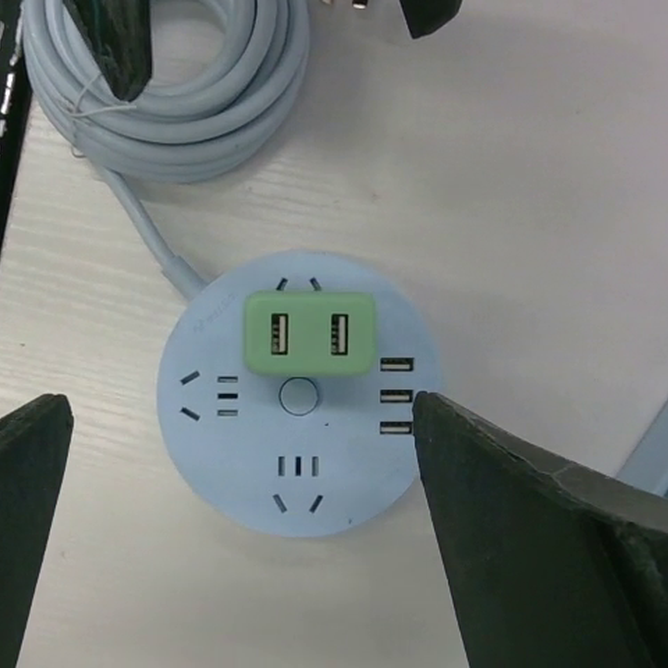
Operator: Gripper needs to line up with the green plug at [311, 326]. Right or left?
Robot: Right.
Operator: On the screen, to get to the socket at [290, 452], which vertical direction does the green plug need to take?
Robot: Down.
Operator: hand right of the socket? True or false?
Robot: False.
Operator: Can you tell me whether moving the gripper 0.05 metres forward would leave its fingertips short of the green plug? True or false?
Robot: False.
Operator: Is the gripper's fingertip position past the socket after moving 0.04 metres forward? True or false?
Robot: True.
